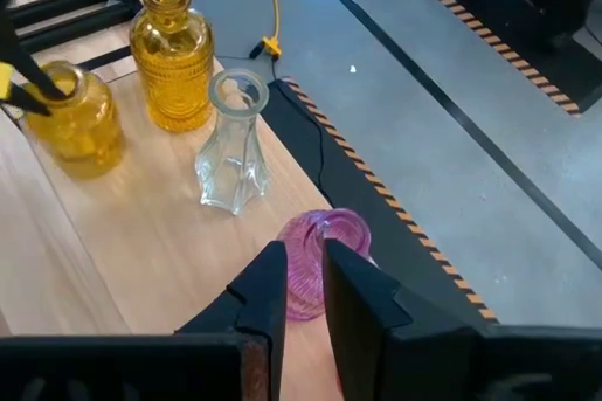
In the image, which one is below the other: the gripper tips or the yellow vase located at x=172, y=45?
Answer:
the gripper tips
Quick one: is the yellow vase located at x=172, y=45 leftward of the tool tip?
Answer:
yes
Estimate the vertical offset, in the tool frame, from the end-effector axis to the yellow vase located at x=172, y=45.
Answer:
5.9 centimeters up
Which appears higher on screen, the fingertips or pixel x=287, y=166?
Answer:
pixel x=287, y=166
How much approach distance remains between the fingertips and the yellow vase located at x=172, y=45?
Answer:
approximately 20.0 centimeters
